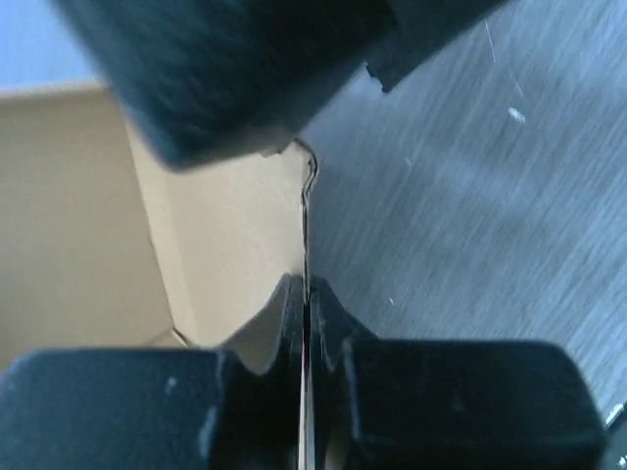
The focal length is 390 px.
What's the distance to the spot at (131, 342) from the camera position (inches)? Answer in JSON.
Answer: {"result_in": 12.1}
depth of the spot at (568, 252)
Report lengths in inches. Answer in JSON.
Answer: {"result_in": 6.5}
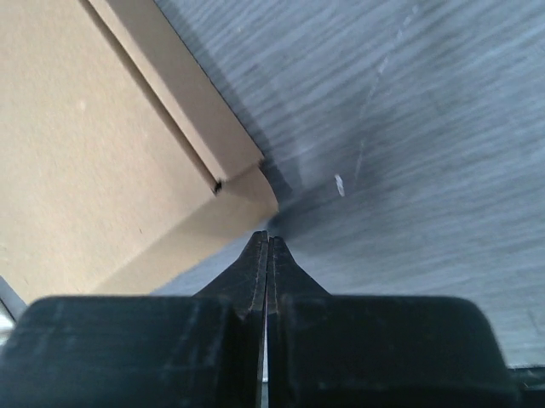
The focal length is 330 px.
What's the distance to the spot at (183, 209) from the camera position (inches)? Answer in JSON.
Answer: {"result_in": 4.9}
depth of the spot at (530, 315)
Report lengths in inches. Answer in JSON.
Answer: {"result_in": 4.8}
